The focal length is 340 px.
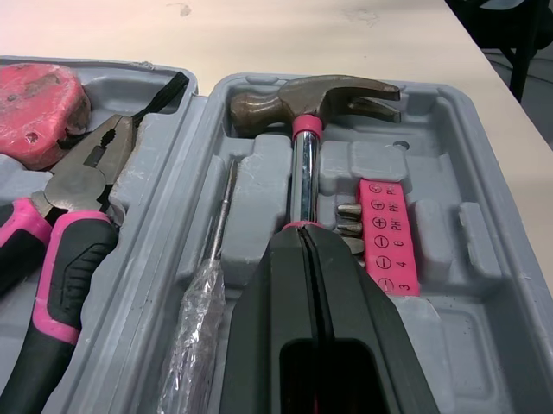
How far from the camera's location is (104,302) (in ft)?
0.33

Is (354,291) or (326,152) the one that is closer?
(354,291)

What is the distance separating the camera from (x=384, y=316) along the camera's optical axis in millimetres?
64

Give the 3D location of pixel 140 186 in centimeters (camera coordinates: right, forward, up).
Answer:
(-5.2, 12.7, 0.8)

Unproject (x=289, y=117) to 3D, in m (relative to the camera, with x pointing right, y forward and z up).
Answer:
(0.005, 0.148, 0.039)

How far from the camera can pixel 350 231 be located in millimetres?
118

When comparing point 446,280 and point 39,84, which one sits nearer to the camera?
point 446,280

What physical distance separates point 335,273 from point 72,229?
0.09 metres

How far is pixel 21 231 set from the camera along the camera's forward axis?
110 mm

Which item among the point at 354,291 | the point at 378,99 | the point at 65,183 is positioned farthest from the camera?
the point at 378,99

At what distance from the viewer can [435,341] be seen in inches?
3.55

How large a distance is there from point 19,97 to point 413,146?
0.597 ft

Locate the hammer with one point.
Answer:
(304, 164)

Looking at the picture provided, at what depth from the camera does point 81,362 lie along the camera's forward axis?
8.8 cm

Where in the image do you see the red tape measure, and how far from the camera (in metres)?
(34, 108), 0.150 metres

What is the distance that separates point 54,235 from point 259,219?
67 millimetres

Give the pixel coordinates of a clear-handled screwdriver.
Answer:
(207, 285)

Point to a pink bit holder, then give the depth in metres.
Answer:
(384, 232), 0.113 metres

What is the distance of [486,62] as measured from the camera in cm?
20.0

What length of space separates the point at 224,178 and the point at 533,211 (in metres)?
0.12

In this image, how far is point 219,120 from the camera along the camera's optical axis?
148mm
